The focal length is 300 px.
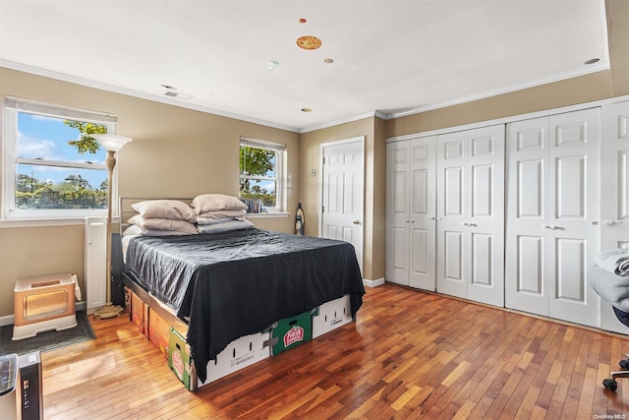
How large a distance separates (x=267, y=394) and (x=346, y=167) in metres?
3.33

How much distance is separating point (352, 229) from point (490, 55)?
267 cm

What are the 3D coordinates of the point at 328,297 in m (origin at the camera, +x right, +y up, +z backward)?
(0.12, -0.76, -2.61)

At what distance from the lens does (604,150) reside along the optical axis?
107 inches

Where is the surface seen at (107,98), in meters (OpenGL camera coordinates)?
(-2.28, 1.22, -3.30)

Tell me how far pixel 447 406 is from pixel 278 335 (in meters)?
1.21

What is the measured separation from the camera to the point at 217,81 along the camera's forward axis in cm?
316

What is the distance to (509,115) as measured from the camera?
3.28 meters

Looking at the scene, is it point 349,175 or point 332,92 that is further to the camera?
point 349,175

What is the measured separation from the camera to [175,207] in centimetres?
333

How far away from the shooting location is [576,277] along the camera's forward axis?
9.45ft

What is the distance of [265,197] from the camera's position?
4965mm

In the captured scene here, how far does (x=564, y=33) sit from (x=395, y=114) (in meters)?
2.15

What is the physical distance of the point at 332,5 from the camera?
1920mm

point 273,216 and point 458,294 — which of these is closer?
point 458,294

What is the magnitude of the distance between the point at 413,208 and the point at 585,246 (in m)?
1.79

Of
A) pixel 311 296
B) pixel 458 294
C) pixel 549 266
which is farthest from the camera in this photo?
pixel 458 294

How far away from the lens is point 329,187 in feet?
15.8

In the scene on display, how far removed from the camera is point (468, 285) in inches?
142

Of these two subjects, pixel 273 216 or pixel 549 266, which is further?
pixel 273 216

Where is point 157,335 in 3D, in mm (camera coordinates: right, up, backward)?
(-1244, -998, -2373)

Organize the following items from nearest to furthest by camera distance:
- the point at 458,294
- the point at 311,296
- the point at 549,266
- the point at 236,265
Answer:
the point at 236,265 → the point at 311,296 → the point at 549,266 → the point at 458,294

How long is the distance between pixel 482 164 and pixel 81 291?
182 inches
